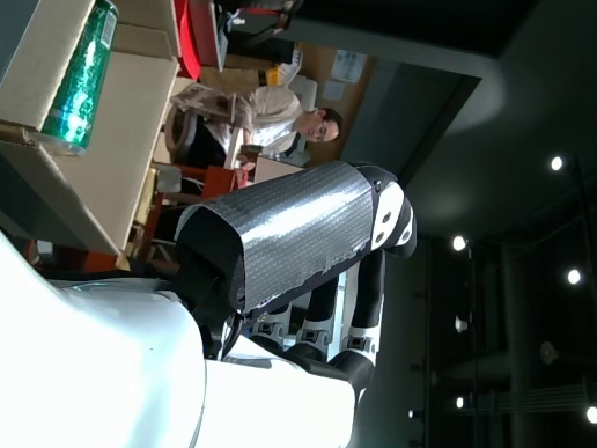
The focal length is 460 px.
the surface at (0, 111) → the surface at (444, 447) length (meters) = 5.8
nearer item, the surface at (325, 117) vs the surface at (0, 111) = surface at (0, 111)
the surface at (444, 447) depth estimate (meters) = 5.1
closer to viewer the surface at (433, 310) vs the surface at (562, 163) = surface at (562, 163)
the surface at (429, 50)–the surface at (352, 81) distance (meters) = 1.0
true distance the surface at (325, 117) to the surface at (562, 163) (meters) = 2.9
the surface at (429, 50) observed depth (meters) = 3.5
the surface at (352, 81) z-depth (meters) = 4.4
